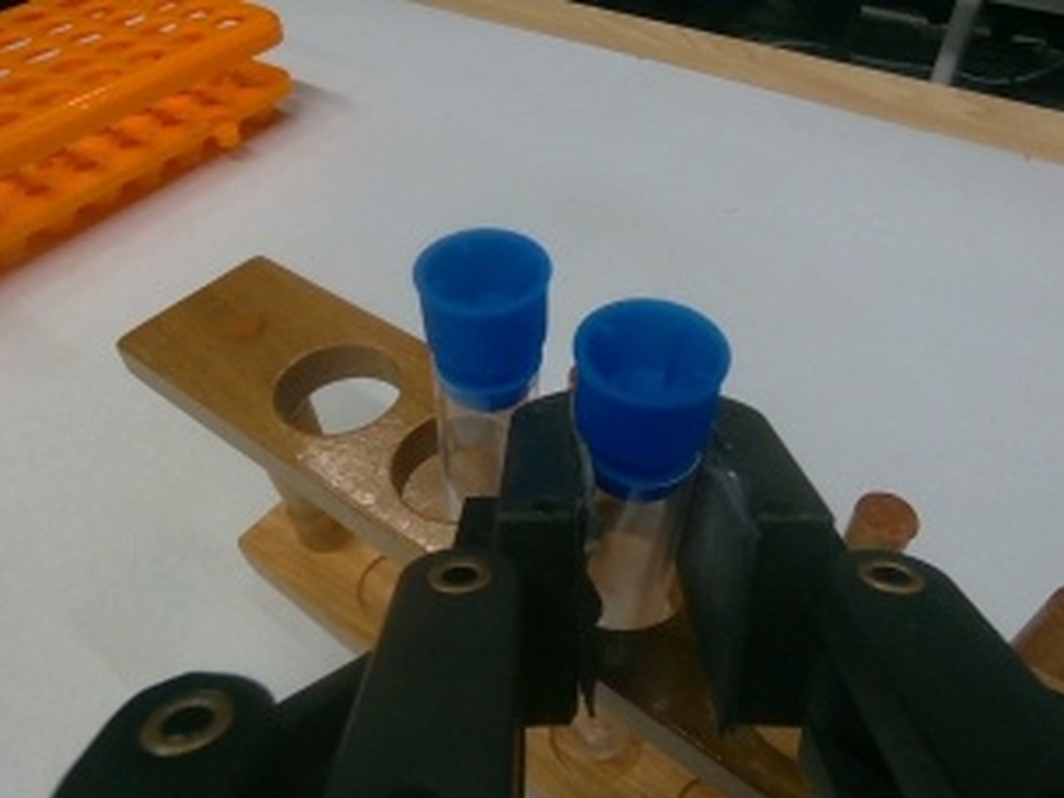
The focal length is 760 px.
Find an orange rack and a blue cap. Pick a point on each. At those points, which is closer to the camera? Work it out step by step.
Orange rack: at (8, 124), depth ≈ 29.7 cm
Blue cap: at (481, 271), depth ≈ 7.9 cm
Depths: 7.9 < 29.7
Answer: blue cap
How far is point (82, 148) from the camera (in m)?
0.315
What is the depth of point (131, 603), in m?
0.203
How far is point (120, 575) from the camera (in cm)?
20.9
